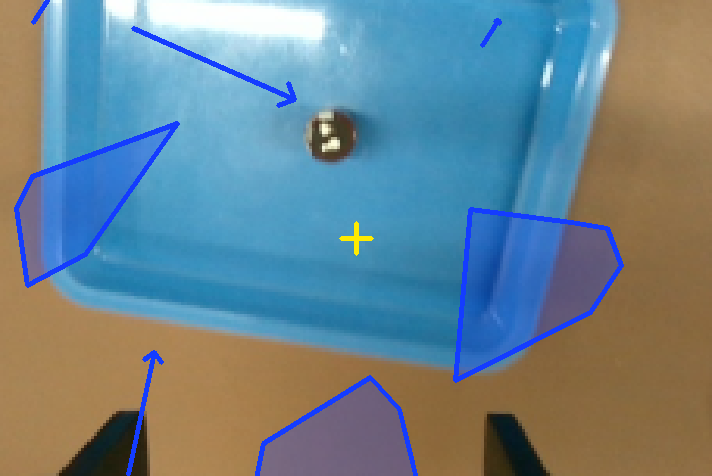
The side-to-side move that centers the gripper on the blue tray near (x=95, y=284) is 17 cm left.
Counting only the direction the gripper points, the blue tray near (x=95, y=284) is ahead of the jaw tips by 23 cm.
